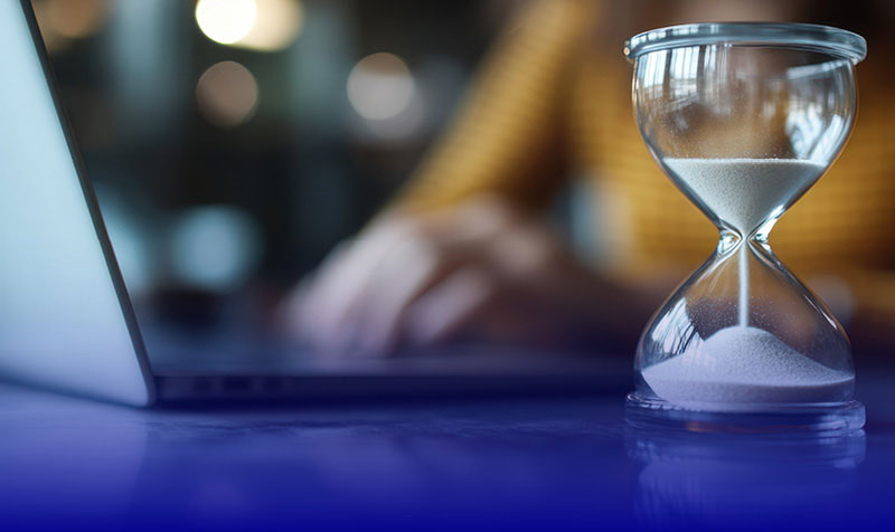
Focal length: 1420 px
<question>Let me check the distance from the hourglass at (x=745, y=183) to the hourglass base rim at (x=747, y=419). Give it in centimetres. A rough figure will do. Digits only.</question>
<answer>9</answer>
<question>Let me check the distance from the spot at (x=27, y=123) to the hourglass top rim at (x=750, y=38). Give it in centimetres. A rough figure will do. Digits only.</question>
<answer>25</answer>
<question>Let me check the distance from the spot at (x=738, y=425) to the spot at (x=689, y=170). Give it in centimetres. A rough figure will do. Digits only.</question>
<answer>10</answer>
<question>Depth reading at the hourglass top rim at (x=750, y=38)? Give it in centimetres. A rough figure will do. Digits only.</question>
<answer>50</answer>
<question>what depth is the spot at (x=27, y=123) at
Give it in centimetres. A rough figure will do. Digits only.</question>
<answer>47</answer>
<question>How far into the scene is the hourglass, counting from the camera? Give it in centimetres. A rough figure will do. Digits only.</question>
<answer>51</answer>
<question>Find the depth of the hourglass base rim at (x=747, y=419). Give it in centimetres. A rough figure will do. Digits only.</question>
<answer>47</answer>
